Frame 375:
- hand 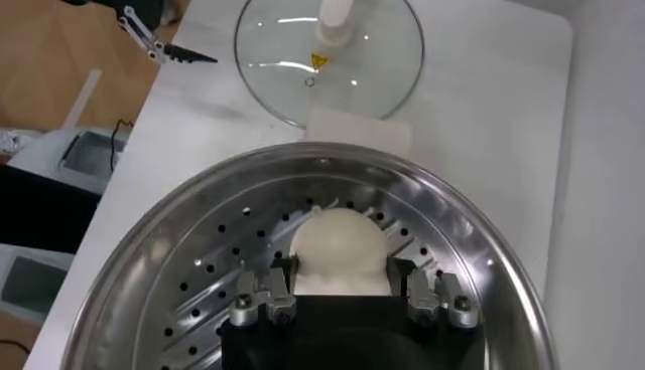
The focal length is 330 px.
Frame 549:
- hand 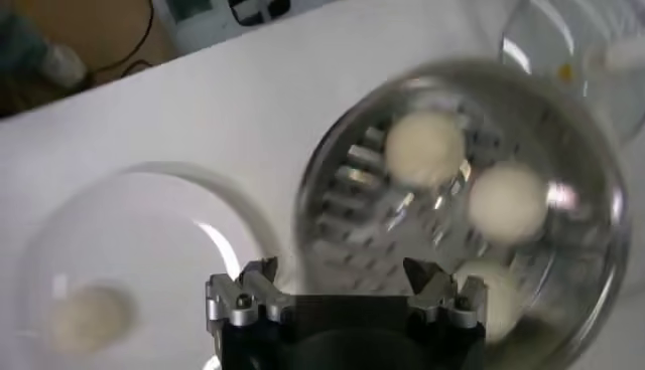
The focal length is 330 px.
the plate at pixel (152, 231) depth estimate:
428 mm.
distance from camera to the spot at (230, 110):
452 mm.
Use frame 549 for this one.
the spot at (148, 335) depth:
433 mm.
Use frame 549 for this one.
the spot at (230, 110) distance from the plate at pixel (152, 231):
191 mm.
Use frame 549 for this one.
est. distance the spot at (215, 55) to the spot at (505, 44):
441 mm.
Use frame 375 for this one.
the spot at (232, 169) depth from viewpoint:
249 mm.
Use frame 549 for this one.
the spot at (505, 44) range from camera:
514 mm.
